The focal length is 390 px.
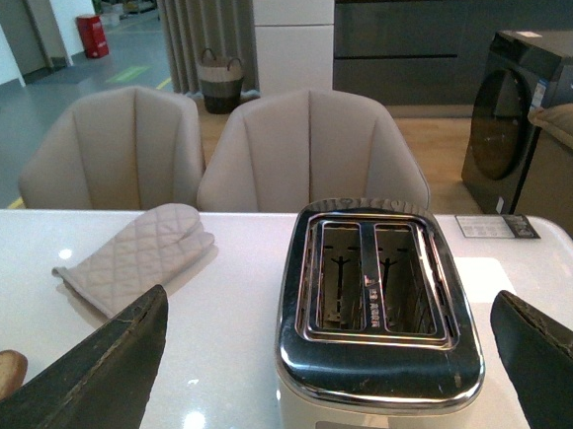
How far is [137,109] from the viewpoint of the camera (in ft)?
3.196

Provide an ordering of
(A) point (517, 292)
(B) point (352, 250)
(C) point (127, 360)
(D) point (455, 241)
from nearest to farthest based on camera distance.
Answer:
(C) point (127, 360), (B) point (352, 250), (A) point (517, 292), (D) point (455, 241)

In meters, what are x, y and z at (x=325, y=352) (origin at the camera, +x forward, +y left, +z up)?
(0.277, -0.028, -0.098)

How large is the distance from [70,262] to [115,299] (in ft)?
0.597

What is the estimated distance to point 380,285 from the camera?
1.091 feet

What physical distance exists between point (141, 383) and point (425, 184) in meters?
0.809

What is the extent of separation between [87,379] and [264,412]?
0.416m

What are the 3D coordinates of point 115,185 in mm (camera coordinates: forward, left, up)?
(1025, 443, 74)

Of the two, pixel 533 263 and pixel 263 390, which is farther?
pixel 533 263

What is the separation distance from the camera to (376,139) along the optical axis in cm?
86.3

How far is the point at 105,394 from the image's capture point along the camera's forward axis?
0.073 metres

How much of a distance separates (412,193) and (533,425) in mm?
765

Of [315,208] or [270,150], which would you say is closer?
[315,208]

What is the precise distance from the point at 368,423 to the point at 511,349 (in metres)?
0.202

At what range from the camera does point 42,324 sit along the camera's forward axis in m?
0.555

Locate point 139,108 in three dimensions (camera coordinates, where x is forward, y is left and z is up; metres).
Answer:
(0.973, 0.360, 0.260)

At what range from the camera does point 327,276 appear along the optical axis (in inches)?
17.49

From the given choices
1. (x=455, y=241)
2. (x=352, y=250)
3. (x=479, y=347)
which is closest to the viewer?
(x=479, y=347)

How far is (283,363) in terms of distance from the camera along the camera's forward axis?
0.276m

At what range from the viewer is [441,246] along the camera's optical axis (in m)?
0.375

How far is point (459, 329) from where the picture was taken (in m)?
0.288

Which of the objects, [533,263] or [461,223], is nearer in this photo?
[533,263]

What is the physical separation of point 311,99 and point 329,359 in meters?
0.710
